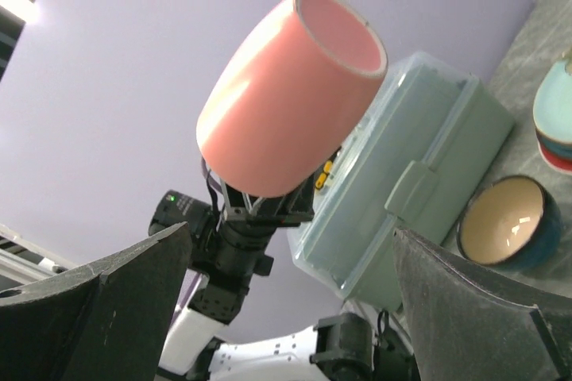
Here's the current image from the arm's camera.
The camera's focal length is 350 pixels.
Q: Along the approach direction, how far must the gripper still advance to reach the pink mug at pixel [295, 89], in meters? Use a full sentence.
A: The gripper's remaining advance to be level with the pink mug at pixel [295, 89] is 0.056 meters.
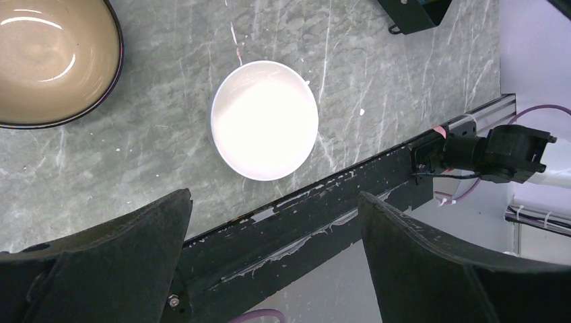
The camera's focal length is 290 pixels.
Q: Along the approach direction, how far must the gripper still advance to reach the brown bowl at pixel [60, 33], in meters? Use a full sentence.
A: The gripper's remaining advance to be level with the brown bowl at pixel [60, 33] is 0.150 meters.
